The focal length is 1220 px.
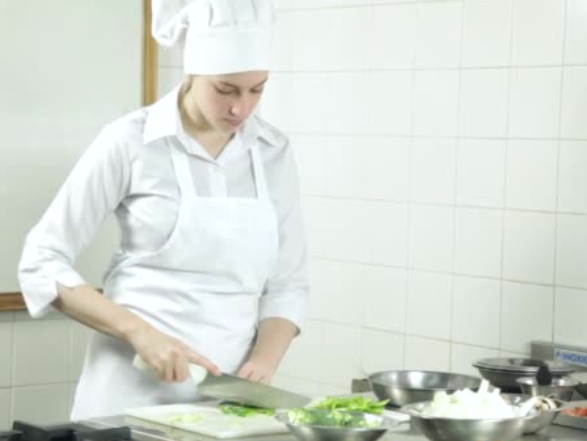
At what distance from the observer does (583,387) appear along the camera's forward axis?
96.3 inches

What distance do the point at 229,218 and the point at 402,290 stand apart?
88 cm

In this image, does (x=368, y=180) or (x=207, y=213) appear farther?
(x=368, y=180)

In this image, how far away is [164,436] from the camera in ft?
6.46

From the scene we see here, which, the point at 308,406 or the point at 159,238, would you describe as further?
the point at 159,238

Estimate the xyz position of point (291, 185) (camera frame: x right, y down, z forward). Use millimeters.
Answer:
(-4, -76, 2667)

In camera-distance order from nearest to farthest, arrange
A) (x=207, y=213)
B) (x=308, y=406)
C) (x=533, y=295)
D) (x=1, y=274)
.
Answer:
(x=308, y=406), (x=207, y=213), (x=533, y=295), (x=1, y=274)

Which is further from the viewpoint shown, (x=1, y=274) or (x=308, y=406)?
(x=1, y=274)

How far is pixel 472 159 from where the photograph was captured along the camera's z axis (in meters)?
3.07

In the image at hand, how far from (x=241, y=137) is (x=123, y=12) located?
1.26 meters

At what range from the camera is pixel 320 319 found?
138 inches

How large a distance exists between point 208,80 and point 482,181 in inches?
35.5

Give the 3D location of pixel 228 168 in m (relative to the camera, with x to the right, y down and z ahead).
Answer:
(-0.14, -0.11, 2.56)

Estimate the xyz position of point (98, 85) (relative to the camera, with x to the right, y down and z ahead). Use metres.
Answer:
(-0.59, -0.40, 3.66)

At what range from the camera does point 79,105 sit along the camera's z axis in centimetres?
361

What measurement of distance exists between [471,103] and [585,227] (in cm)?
45

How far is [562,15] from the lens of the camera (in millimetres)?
2868

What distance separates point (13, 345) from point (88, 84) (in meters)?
0.80

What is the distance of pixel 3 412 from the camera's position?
11.6ft

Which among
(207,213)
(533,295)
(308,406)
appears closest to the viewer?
(308,406)

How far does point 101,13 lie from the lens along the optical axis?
144 inches

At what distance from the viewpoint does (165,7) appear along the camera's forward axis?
255cm

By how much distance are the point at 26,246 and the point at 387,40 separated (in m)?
1.24
